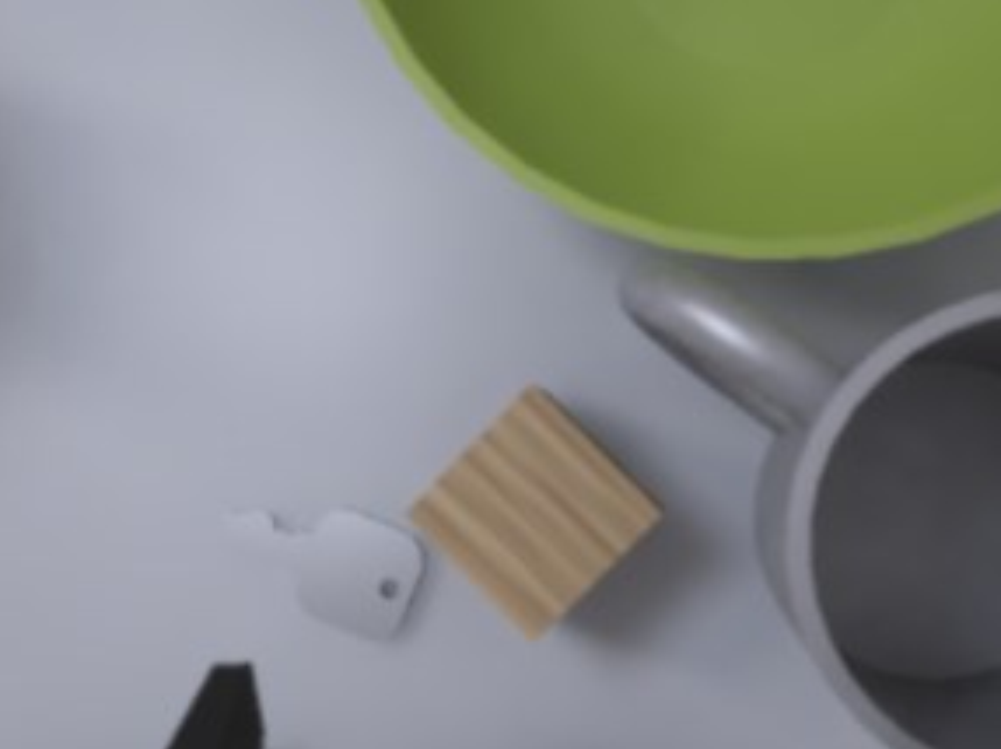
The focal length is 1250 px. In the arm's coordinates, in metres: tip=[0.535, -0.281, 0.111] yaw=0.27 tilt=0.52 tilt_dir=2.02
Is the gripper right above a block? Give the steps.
Block: pixel (537, 512)
Going straight down, the gripper lands at: (664, 598)
Error right in the picture: about -0.021 m
Error up in the picture: about 0.018 m
Picture right, in the arm's axes = (cos(yaw), sin(yaw)) = (cos(0.27), sin(0.27)) = (0.964, 0.267)
Picture up, in the arm's axes = (-sin(yaw), cos(yaw)) = (-0.267, 0.964)
Move = error right * picture right + error up * picture up = -0.021 * (0.964, 0.267) + 0.018 * (-0.267, 0.964) = (-0.025, 0.012) m
Goal = tip + move = (0.535, -0.281) + (-0.025, 0.012) = (0.510, -0.269) m
Length of the move = sqrt((-0.025)^2 + 0.012^2) = 0.028 m
Lined up (within 0.02 m)? 0.028 >= 0.02, so no
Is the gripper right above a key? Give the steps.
Key: pixel (341, 565)
Going straight down, the gripper lands at: (664, 598)
Error right in the picture: about -0.065 m
Error up in the picture: about 0.009 m
Picture right, in the arm's axes = (cos(yaw), sin(yaw)) = (cos(0.27), sin(0.27)) = (0.964, 0.267)
Picture up, in the arm's axes = (-sin(yaw), cos(yaw)) = (-0.267, 0.964)
Move = error right * picture right + error up * picture up = -0.065 * (0.964, 0.267) + 0.009 * (-0.267, 0.964) = (-0.065, -0.009) m
Goal = tip + move = (0.535, -0.281) + (-0.065, -0.009) = (0.470, -0.290) m
Length of the move = sqrt((-0.065)^2 + (-0.009)^2) = 0.066 m
Lined up (within 0.02 m)? 0.066 >= 0.02, so no
